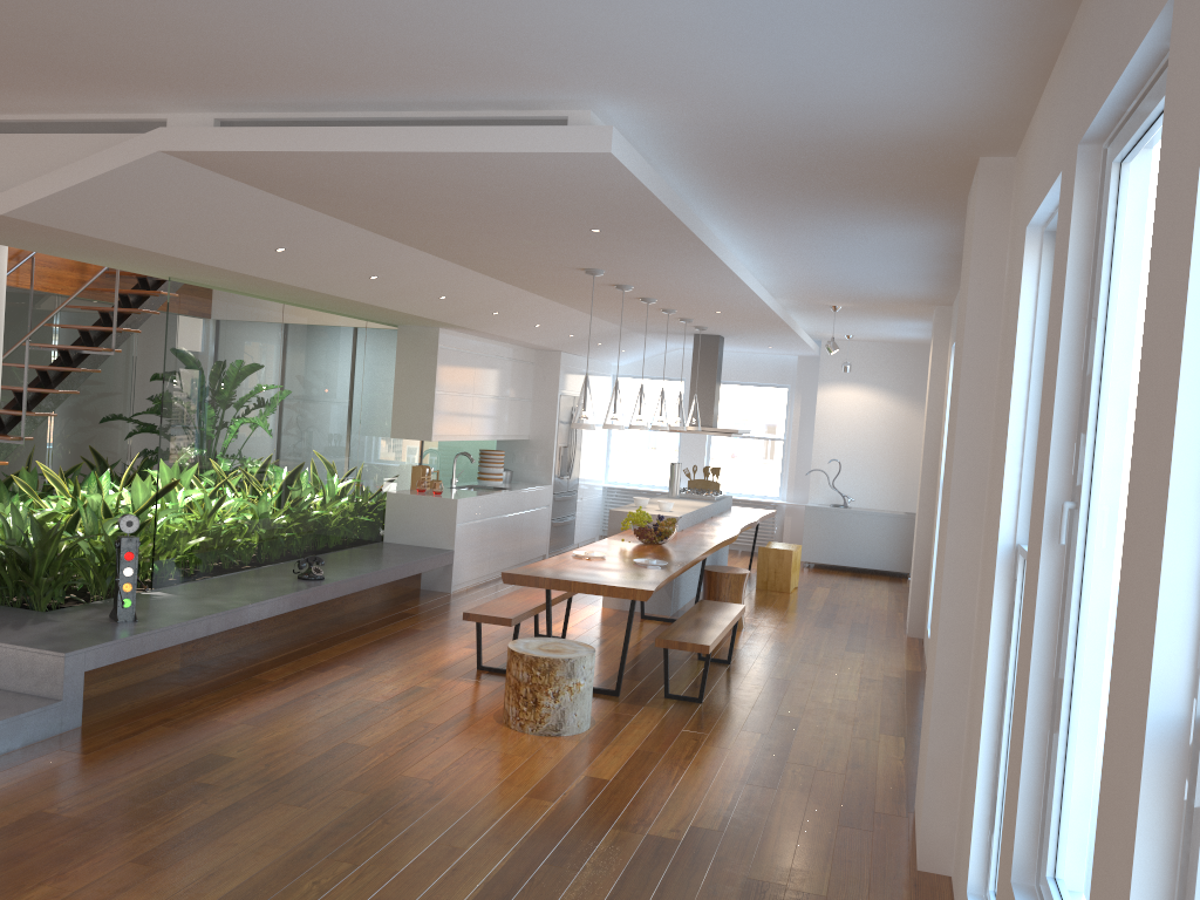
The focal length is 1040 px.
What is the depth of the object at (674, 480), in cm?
1056.5
